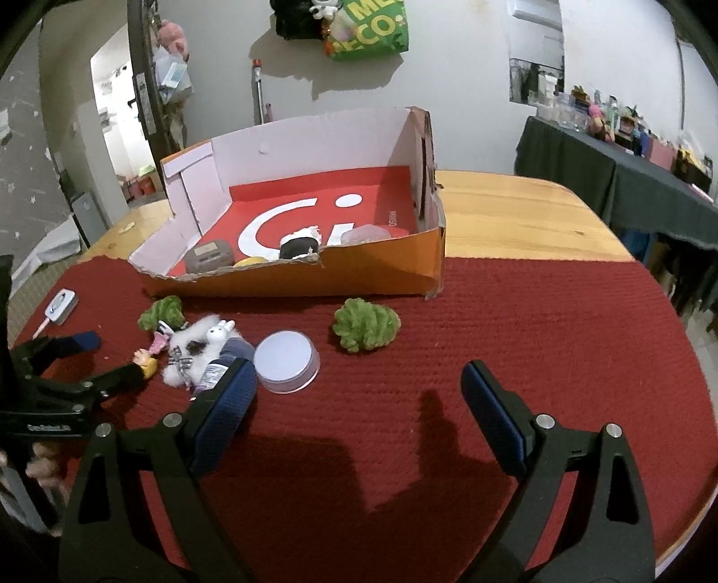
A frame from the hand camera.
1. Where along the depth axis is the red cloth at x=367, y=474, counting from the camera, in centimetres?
The camera is 10.2 centimetres from the red cloth at x=367, y=474.
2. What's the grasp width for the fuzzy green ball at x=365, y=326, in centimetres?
3.3 centimetres
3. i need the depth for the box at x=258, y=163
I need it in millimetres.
Estimated at 314 millimetres.
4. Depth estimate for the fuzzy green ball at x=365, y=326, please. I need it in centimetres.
14.4 centimetres or so.
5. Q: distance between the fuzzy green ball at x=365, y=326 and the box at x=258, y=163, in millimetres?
I'd say 280 millimetres.
